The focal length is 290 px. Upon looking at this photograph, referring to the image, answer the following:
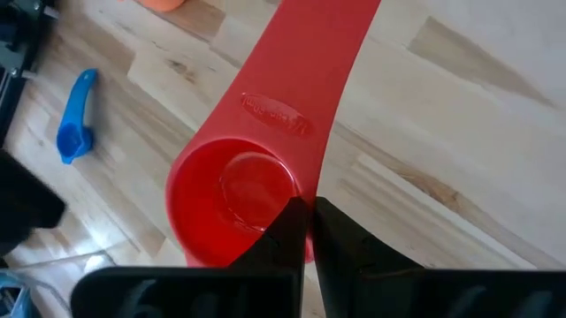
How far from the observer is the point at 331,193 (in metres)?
0.276

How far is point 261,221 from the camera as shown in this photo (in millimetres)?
126

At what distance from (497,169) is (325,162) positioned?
0.139m

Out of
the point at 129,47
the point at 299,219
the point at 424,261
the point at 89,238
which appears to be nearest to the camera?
the point at 299,219

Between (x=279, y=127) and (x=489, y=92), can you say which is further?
(x=489, y=92)

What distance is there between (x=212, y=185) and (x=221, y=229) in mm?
20

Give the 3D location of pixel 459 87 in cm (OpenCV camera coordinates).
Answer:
(14.3, -6.1, 23.4)

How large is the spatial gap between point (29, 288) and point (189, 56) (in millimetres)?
470

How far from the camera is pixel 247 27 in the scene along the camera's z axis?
31.0 centimetres

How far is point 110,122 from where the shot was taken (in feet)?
1.296

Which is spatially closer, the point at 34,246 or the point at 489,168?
the point at 489,168

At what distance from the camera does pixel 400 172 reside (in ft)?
0.826

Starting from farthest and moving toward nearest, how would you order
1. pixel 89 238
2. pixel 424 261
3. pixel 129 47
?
1. pixel 89 238
2. pixel 129 47
3. pixel 424 261

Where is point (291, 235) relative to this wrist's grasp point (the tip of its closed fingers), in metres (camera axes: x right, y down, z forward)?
(-0.009, 0.000, -0.037)

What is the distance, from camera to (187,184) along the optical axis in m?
0.118

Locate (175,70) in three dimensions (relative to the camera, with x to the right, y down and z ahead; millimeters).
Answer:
(-134, -112, 349)

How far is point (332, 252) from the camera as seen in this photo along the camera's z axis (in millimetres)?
75

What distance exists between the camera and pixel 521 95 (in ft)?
0.715

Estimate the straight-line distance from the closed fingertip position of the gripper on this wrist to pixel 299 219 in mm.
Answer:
27

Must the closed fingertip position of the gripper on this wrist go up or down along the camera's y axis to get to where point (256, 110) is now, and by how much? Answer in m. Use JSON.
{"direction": "up", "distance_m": 0.037}

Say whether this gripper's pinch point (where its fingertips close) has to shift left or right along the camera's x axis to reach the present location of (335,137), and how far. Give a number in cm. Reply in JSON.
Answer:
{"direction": "right", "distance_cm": 3.8}

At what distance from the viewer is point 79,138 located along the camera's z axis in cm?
39.7

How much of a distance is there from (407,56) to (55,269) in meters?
0.568

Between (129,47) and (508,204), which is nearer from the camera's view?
(508,204)

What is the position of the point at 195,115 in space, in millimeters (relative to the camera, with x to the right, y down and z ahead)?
(-106, -54, 338)

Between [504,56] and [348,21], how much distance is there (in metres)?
0.200

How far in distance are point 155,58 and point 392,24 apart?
28.3cm
